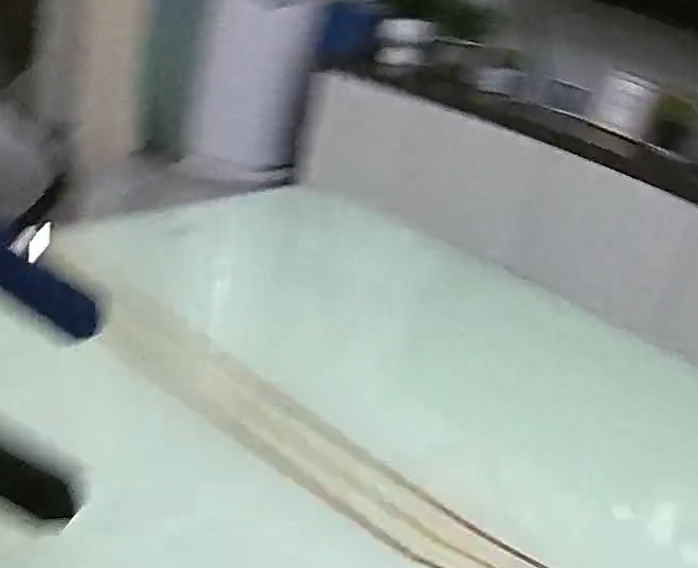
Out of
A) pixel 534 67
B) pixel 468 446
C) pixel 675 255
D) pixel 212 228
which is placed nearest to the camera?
pixel 468 446

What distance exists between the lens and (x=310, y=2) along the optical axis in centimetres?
234.6

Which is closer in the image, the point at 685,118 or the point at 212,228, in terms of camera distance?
the point at 212,228

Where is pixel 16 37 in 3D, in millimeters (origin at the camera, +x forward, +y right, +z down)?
(2849, -1310, -1022)

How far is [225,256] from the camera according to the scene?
602 millimetres

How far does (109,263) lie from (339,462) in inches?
10.01

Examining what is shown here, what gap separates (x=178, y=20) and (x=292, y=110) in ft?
1.608

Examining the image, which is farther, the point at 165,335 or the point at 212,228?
the point at 212,228

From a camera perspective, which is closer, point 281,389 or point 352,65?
point 281,389

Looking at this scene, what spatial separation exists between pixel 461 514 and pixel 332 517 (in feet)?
0.217

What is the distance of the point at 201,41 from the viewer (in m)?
2.472

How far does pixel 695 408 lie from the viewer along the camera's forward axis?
54.9 cm

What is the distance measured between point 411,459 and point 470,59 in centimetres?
205.3

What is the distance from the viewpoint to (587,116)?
2138 mm

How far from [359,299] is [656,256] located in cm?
140.4

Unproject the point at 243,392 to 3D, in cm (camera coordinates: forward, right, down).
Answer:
(43.2, -5.8, 5.8)

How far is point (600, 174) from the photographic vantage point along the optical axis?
1.843m

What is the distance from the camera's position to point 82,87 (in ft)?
8.683

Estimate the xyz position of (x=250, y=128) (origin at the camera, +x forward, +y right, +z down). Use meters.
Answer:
(2.429, -0.308, -0.488)

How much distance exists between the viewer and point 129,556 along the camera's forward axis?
300 mm

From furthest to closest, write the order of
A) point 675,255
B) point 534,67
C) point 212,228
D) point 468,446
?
point 534,67, point 675,255, point 212,228, point 468,446

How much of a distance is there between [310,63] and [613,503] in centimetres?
220.4

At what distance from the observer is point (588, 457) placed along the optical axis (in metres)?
0.446
